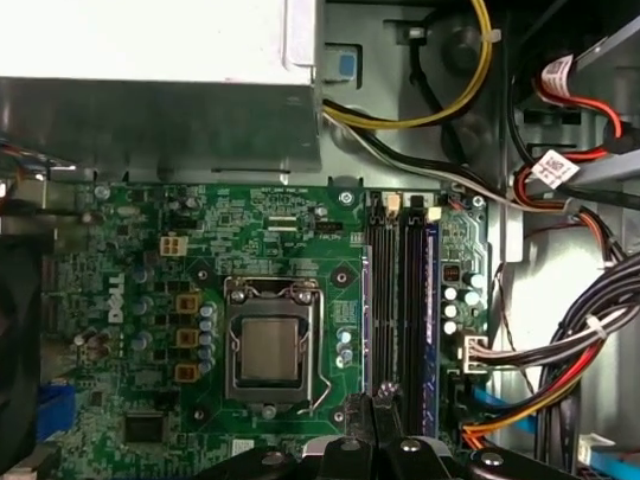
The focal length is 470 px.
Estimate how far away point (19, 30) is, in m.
0.11
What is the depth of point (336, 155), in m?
0.27
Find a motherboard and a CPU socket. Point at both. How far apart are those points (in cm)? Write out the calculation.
Motherboard: at (223, 312), depth: about 25.3 cm
CPU socket: at (270, 312), depth: about 24.9 cm
Offset across the image: about 2.6 cm
Depth offset = 25.3 - 24.9 = 0.4 cm
Distance = sqrt(offset across the image^2 + depth offset^2) = sqrt(2.6^2 + 0.4^2) = 2.6 cm
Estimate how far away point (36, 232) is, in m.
0.22
